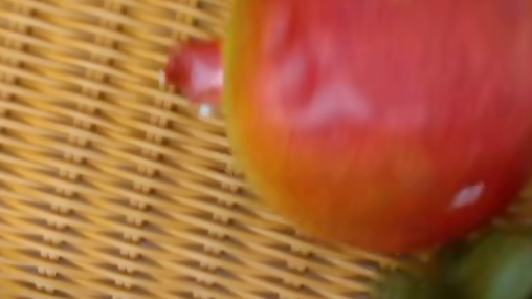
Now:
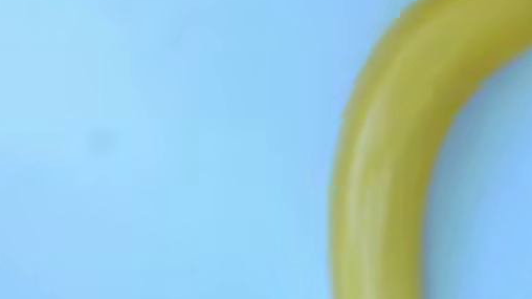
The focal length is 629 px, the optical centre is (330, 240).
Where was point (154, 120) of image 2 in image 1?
out of view
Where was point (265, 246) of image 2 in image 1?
out of view
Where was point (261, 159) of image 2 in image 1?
out of view
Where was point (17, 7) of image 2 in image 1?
out of view
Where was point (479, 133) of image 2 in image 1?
out of view
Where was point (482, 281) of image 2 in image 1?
out of view
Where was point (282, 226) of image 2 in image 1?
out of view
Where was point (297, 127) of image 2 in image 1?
out of view
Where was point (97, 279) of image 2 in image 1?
out of view
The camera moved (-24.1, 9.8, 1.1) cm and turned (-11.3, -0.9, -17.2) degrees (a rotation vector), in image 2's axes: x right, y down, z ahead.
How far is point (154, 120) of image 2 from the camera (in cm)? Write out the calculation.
In image 1: out of view, so can't triangulate
Depth ≈ 25.4 cm
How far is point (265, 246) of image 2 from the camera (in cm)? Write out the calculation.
In image 1: out of view, so can't triangulate
Depth ≈ 26.5 cm
